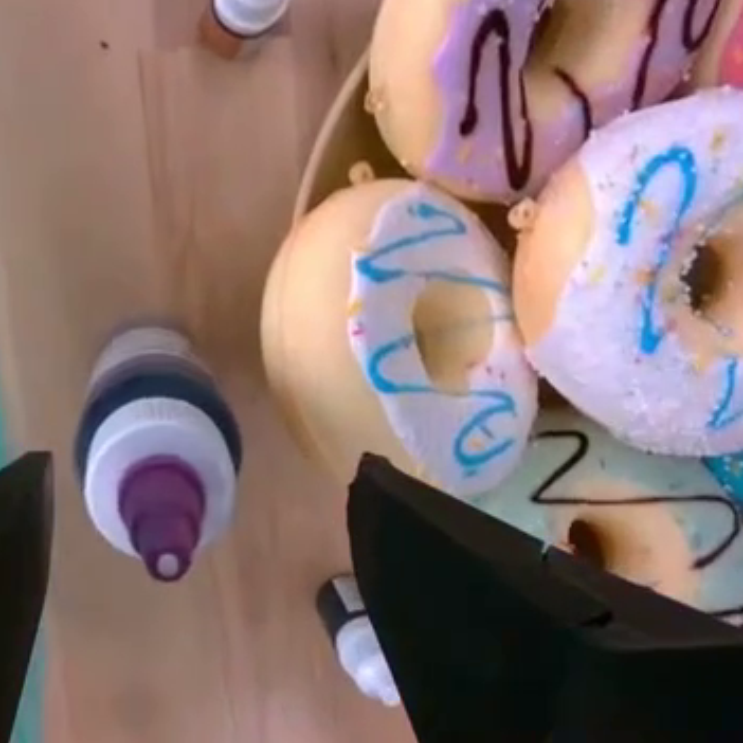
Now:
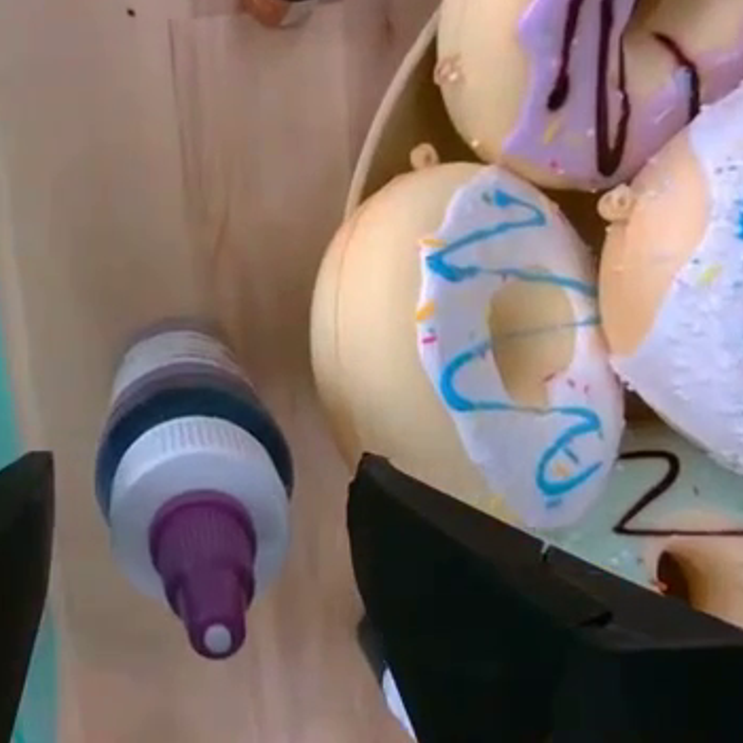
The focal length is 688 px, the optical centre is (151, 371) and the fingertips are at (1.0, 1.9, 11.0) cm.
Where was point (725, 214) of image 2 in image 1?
[606, 224]
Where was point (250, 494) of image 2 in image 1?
[202, 457]
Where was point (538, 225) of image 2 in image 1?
[459, 233]
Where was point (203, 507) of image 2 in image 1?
[162, 469]
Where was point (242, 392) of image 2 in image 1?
[201, 379]
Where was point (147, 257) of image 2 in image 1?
[120, 262]
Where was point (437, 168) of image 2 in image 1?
[371, 184]
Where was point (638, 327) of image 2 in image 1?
[542, 320]
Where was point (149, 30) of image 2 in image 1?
[120, 61]
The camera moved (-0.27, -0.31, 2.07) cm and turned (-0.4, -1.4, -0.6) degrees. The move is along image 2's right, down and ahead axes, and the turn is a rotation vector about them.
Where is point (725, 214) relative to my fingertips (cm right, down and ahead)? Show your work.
Match in image 1: (606, 224)
Lens distortion: small
With the camera's turn undone = (606, 224) rotated by (0.4, 1.4, 0.6) degrees = (633, 221)
Shift in x = 633 - 725 = -92 px
Pixels from centre = 633 - 151 = 482 px
Depth = (focal length × move right - pixels from centre × move ahead) / shift = (688 × (-0.27) - 482 × 2.07) / (-92) = (-185.76 - 997.74) / (-92) = -1183.5 / (-92) = 12.9 cm
Right of the camera = (x - centre x) × depth / focal length = (725 - 151) × 12.9 / 688 = 10.8 cm
Down from the camera = (y - centre y) × depth / focal length = (214 - 371) × 12.9 / 688 = -2.9 cm
From the fingertips = (right, down, depth) - fingertips = (10.8, -2.9, 12.9) - (1.0, 1.9, 11.0) = (9.8, -4.8, 1.9) cm
Is that point where the fingertips would close? no
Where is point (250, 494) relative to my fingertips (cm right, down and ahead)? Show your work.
Match in image 1: (202, 457)
Lens distortion: small
With the camera's turn undone = (202, 457) rotated by (0.4, 1.4, 0.6) degrees = (218, 453)
Shift in y = 453 - 494 = -41 px
Pixels from centre = 453 - 371 = 82 px
Depth = (focal length × move down - pixels from centre × move ahead) / shift = (688 × (-0.31) - 82 × 2.07) / (-41) = (-213.28 - 169.74) / (-41) = -383.02 / (-41) = 9.3 cm
Right of the camera = (x - centre x) × depth / focal length = (250 - 151) × 9.3 / 688 = 1.3 cm
Down from the camera = (y - centre y) × depth / focal length = (494 - 371) × 9.3 / 688 = 1.7 cm
From the fingertips = (right, down, depth) - fingertips = (1.3, 1.7, 9.3) - (1.0, 1.9, 11.0) = (0.3, -0.2, -1.7) cm
Is that point where the fingertips would close? yes
